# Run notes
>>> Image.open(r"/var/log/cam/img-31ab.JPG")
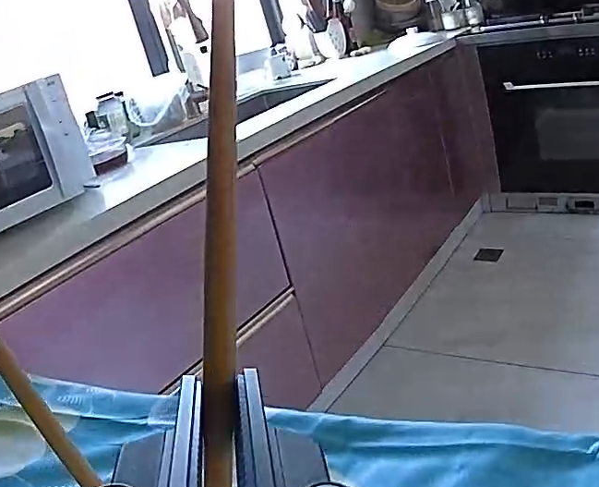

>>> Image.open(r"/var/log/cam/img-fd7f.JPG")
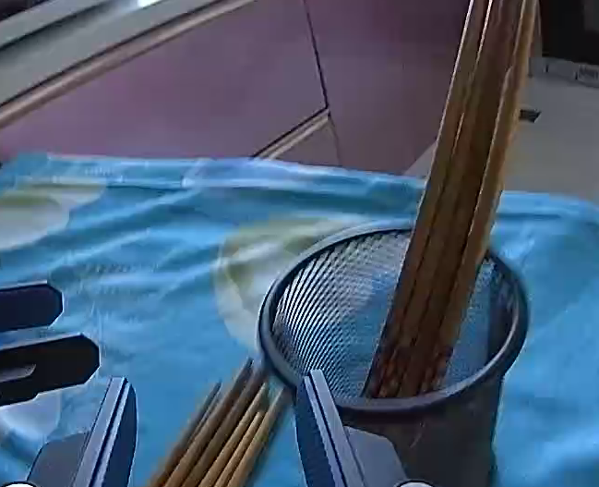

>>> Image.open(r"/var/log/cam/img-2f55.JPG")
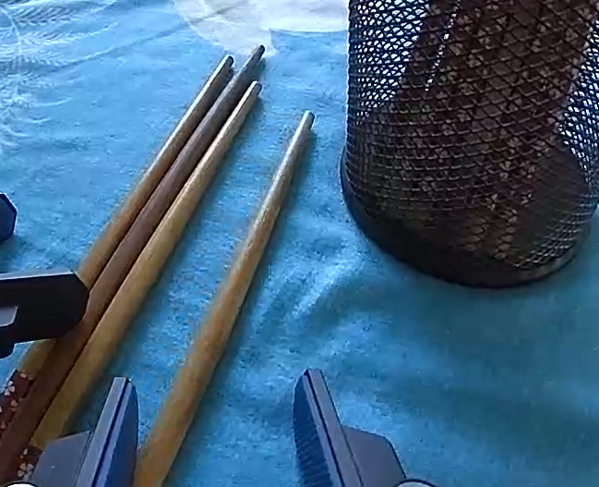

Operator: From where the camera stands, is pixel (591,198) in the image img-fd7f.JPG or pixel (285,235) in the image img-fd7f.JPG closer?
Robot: I'd say pixel (285,235) in the image img-fd7f.JPG.
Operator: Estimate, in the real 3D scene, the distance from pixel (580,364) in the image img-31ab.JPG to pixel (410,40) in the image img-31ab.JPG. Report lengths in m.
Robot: Close to 1.41 m.
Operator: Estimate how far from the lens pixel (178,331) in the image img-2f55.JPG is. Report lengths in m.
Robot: That's 0.14 m.
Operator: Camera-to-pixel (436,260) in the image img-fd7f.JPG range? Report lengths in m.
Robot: Depth: 0.20 m.
